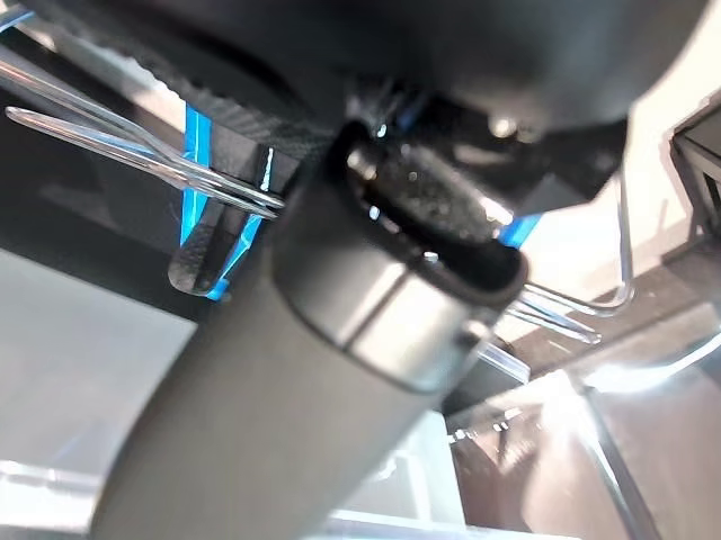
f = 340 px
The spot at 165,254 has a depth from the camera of 58.9 centimetres.
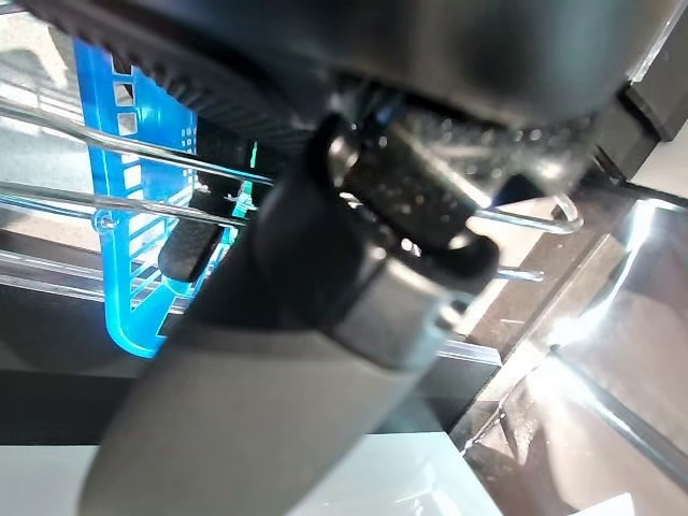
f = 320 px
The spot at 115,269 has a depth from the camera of 23.3 centimetres.
